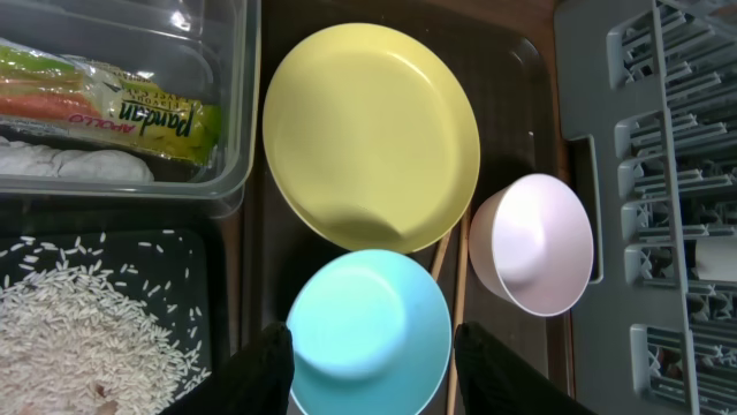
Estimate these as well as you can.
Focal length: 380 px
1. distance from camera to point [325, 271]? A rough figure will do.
~24 centimeters
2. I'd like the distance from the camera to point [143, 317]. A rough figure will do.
~23 centimeters
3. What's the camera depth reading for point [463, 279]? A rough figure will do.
~33 centimeters
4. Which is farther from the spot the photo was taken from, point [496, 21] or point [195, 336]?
point [496, 21]
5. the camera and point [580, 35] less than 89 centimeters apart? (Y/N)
Y
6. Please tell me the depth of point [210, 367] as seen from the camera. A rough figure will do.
~24 centimeters
